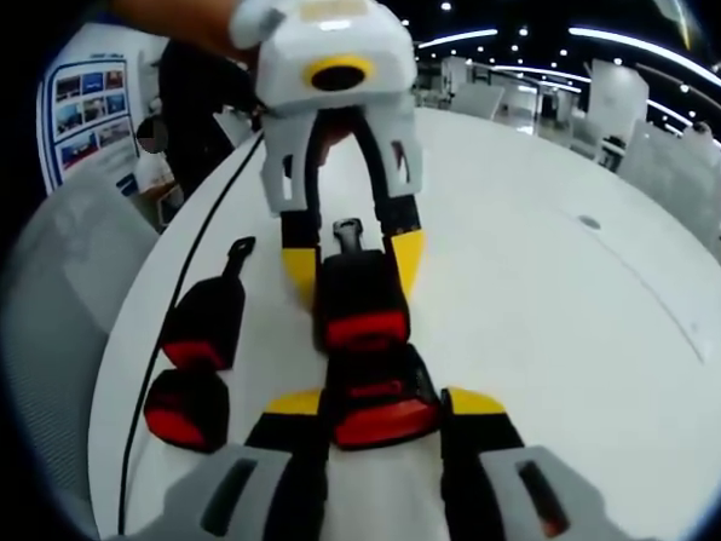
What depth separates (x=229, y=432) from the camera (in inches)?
4.29

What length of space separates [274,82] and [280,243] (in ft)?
0.578

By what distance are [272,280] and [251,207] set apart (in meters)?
0.175

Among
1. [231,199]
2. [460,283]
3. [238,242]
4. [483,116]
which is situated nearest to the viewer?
[460,283]

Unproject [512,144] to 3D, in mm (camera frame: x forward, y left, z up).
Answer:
(565, -421, 362)

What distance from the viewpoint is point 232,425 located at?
11.3 cm

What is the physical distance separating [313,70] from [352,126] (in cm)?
5.9

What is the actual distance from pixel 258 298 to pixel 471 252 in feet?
0.603

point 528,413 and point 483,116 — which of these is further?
point 483,116

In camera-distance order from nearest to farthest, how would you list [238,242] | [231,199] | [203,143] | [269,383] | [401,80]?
[401,80]
[269,383]
[238,242]
[231,199]
[203,143]

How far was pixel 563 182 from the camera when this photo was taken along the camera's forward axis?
36.1cm

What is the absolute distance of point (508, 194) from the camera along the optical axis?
1.007 feet

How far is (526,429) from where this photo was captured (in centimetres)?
9.5

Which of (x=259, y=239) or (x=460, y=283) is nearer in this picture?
(x=460, y=283)

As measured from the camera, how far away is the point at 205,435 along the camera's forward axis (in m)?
0.089

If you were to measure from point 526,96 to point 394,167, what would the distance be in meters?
6.091

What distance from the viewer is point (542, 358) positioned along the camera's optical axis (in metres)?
0.125

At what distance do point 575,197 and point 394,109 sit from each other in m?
0.390

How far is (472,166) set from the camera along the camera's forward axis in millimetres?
396

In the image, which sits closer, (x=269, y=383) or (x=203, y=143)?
(x=269, y=383)

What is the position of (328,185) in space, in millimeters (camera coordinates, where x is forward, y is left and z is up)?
(352, 47, 122)

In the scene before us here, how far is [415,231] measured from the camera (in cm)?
15.1

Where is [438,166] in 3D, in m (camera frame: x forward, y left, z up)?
(0.395, -0.130, 0.178)
